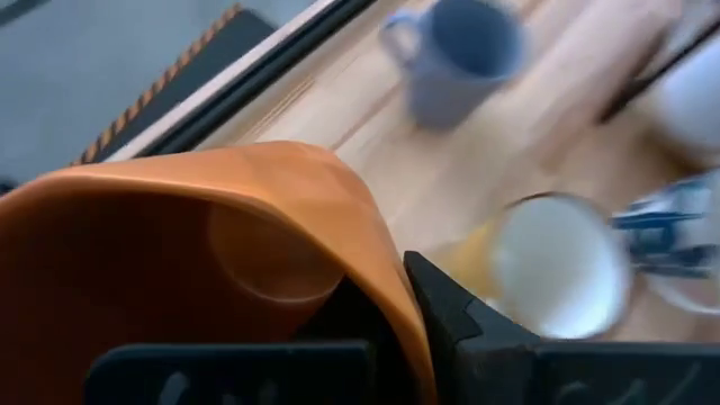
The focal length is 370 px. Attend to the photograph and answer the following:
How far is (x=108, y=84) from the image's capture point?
4.209 ft

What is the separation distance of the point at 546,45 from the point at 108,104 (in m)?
1.397

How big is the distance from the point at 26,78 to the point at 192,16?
1.993 ft

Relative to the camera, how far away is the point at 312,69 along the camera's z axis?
1.254ft

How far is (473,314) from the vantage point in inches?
2.68

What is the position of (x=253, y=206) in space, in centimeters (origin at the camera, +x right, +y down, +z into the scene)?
(-1.8, 0.0, 6.0)

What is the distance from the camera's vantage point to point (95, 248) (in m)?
0.099

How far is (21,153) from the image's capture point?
1.186 metres

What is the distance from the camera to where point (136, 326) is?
117 millimetres

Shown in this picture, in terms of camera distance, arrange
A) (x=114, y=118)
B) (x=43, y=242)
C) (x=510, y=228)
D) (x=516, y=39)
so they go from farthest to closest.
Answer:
(x=114, y=118), (x=516, y=39), (x=510, y=228), (x=43, y=242)

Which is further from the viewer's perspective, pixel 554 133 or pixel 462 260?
pixel 554 133

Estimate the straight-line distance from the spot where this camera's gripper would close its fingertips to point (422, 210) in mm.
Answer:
247

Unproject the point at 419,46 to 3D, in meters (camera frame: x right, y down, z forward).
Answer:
(0.046, -0.129, 0.295)

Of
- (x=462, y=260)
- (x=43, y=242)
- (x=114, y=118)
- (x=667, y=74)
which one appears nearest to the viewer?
(x=43, y=242)

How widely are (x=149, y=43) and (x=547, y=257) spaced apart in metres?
1.570

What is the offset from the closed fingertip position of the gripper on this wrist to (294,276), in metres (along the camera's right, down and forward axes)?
(-0.038, 0.010, 0.041)

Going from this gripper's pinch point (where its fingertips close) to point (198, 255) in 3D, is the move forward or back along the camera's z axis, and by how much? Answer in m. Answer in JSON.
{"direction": "forward", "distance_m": 0.031}

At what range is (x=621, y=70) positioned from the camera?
42.8 centimetres

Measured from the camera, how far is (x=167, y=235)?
12.4 centimetres

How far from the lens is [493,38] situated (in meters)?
0.321

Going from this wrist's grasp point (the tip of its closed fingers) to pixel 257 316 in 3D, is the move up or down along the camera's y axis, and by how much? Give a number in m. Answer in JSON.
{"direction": "down", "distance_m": 0.026}

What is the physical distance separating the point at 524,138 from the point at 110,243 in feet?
1.259

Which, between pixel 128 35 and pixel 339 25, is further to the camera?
pixel 128 35

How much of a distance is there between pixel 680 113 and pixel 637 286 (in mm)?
169

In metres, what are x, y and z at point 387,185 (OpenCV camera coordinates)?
(0.024, -0.020, 0.355)

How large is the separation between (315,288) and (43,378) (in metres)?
0.085

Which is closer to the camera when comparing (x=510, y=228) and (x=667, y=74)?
(x=510, y=228)
